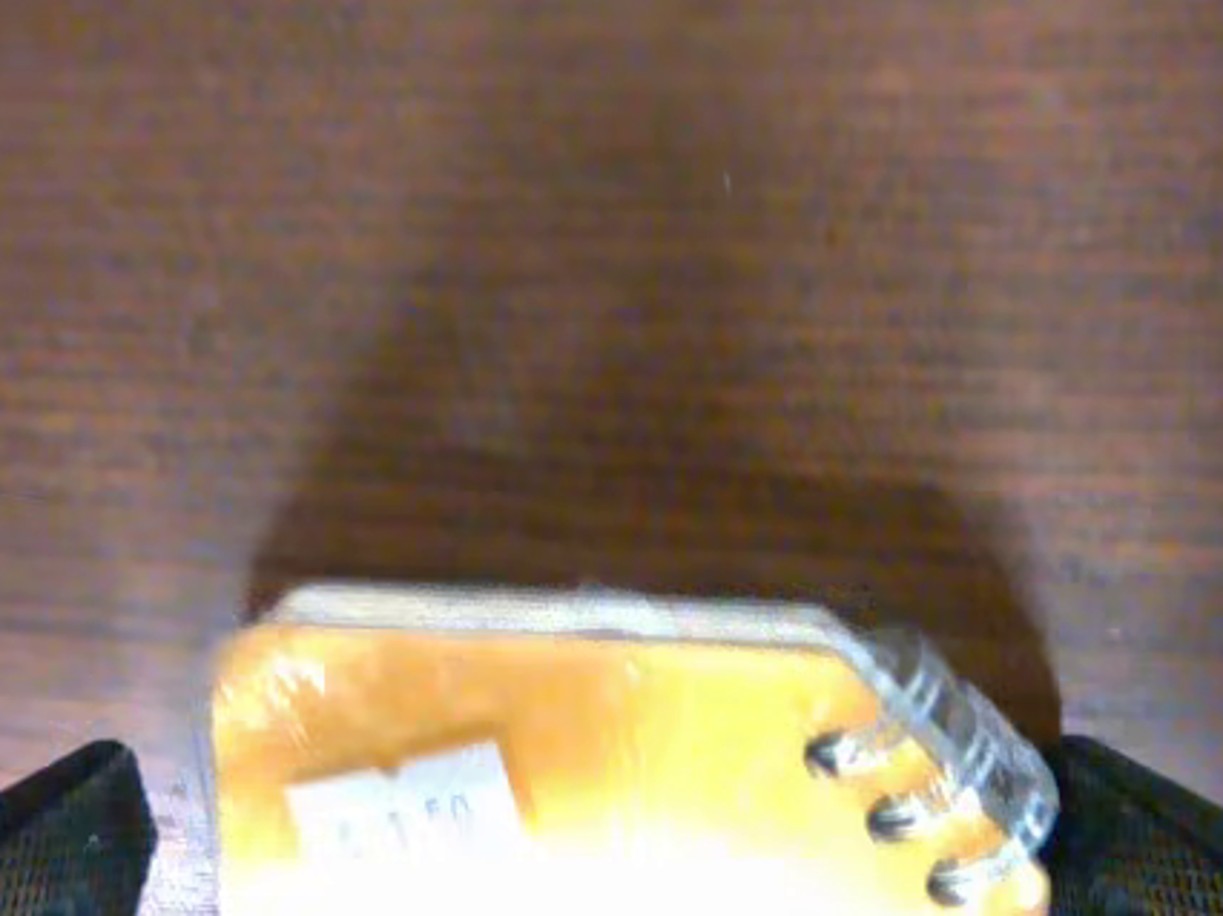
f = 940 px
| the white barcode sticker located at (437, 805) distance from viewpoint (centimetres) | 8.6 |
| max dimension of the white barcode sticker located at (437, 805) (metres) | 0.021 |
